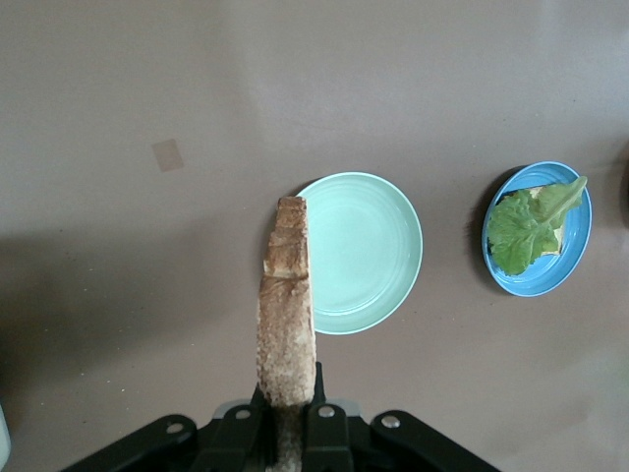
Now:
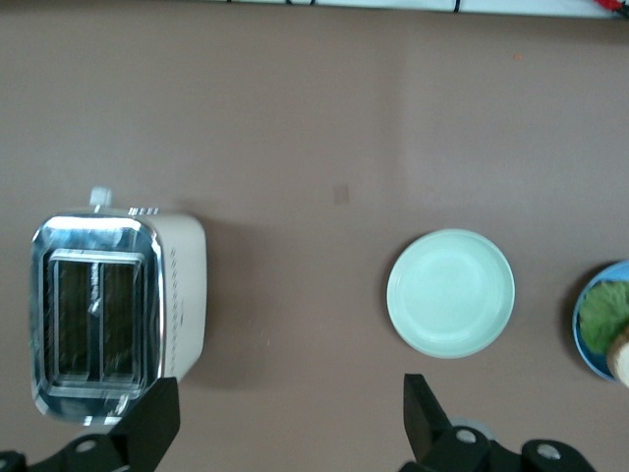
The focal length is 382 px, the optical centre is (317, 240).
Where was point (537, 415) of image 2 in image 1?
[462, 354]
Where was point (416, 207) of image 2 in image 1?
[281, 152]
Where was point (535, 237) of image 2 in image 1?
[430, 160]
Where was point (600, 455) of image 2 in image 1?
[519, 369]
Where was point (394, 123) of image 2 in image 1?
[220, 31]
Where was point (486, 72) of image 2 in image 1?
out of view
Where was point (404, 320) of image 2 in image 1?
hidden
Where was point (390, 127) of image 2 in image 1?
[216, 38]
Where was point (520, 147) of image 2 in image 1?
[395, 45]
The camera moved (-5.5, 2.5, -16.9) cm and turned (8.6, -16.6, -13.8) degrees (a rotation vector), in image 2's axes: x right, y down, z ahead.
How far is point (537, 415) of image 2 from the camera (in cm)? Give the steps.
Same point in image 1: (462, 354)
Lens distortion: small
Corrected for the turn = (462, 354) rotated by (-8.6, 16.6, 13.8) degrees = (575, 501)
Parallax in y = 501 - 415 = 86 px
Pixels from centre = 501 - 240 = 261 px
Depth = (focal length * move down - pixels from centre * move ahead) / parallax = (382 * 2.5 - 261 * (-16.9)) / 86 = (955 - (-4410.9)) / 86 = 5365.9 / 86 = 62.4 cm
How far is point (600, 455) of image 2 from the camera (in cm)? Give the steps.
Same point in image 1: (519, 369)
Lens distortion: small
Corrected for the turn = (519, 369) rotated by (-8.6, 16.6, 13.8) degrees = (657, 554)
Parallax in y = 554 - 455 = 99 px
Pixels from centre = 554 - 240 = 314 px
Depth = (focal length * move down - pixels from centre * move ahead) / parallax = (382 * 2.5 - 314 * (-16.9)) / 99 = (955 - (-5306.6)) / 99 = 6261.6 / 99 = 63.2 cm
